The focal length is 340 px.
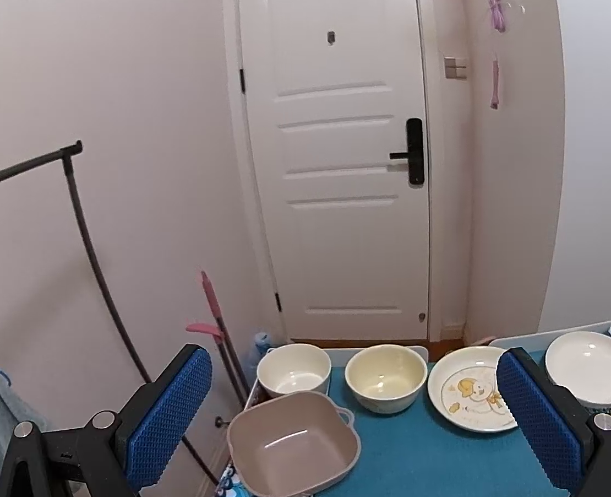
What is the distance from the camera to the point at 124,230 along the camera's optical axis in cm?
68.1

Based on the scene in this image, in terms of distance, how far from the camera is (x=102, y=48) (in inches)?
21.49

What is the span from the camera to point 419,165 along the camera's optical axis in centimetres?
113.7

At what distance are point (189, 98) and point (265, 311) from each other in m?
0.913

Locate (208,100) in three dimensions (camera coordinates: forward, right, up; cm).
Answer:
(100.6, -33.1, 48.0)

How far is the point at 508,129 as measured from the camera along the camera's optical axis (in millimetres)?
717

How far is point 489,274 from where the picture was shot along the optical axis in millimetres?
954

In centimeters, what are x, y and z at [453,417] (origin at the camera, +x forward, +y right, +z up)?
(34.5, 17.4, -20.6)

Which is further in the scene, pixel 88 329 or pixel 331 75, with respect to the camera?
pixel 331 75

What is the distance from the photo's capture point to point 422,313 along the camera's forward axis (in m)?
1.375

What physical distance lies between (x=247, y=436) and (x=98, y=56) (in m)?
0.762

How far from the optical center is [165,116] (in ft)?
2.635

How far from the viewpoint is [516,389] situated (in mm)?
77

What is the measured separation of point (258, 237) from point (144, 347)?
71.8 cm

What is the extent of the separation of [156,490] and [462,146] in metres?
1.435

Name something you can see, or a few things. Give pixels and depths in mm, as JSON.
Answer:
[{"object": "square taupe bowl", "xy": [294, 445], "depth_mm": 364}]

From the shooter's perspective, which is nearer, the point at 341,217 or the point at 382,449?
the point at 382,449

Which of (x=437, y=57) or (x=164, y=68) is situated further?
(x=437, y=57)
